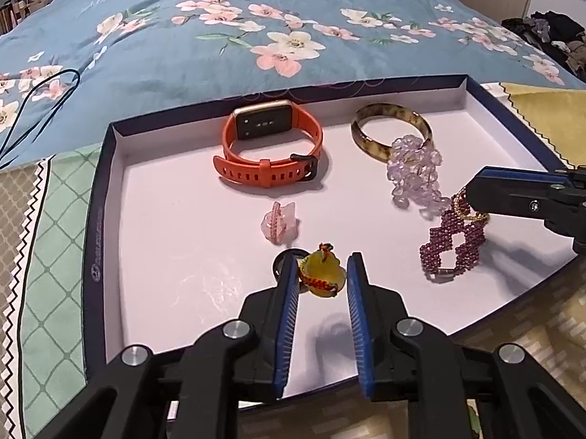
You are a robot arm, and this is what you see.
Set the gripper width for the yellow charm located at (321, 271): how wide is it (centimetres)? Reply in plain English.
Width-wise, the yellow charm located at (321, 271) comes in at 1.6 centimetres.
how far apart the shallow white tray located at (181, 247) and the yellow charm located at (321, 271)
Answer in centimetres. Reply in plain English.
Measured point to point, the shallow white tray located at (181, 247) and the yellow charm located at (321, 271) are 8.9 centimetres apart.
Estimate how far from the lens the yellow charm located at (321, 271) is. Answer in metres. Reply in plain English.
The camera is separated from the yellow charm located at (321, 271) by 0.124 metres.
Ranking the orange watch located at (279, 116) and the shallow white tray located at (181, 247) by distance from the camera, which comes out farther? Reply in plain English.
Seen from the camera, of the orange watch located at (279, 116) and the shallow white tray located at (181, 247) the further one is the orange watch.
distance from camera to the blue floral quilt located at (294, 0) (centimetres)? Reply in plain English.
The depth of the blue floral quilt located at (294, 0) is 77.5 centimetres.
